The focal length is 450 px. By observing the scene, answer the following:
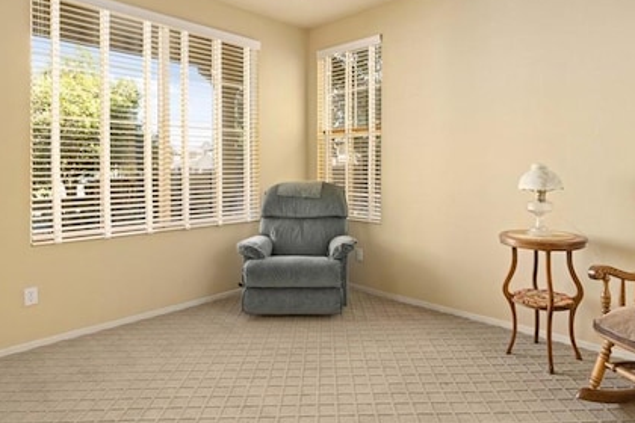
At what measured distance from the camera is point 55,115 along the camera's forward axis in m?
3.24

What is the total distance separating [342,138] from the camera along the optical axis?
4.56 metres

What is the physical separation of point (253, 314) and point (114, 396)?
1.34m

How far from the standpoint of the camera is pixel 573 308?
2672 millimetres

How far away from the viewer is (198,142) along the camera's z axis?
4.07 metres

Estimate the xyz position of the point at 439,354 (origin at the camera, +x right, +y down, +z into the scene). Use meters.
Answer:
(0.79, 0.91, 2.93)

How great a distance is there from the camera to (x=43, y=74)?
3176 millimetres

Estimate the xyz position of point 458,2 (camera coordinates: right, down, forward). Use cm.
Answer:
(113, -167, 341)

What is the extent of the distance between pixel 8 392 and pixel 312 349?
65.4 inches

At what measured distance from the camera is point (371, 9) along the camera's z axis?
4081 mm

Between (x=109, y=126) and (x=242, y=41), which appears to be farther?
(x=242, y=41)

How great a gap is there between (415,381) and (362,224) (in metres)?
2.03

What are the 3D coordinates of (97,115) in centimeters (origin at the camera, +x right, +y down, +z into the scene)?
(-159, -72, 344)

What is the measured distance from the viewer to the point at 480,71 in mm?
3341

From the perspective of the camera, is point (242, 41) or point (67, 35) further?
point (242, 41)

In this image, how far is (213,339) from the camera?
3314 mm

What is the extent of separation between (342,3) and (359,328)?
2.81 metres

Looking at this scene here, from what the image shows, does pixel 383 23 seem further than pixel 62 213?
Yes

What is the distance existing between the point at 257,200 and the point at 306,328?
155 centimetres

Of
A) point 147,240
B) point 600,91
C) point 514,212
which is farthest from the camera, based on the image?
point 147,240

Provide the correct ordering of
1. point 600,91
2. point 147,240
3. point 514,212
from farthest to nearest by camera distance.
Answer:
point 147,240 > point 514,212 > point 600,91

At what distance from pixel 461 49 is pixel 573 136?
44.6 inches

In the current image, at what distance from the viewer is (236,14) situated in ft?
13.7
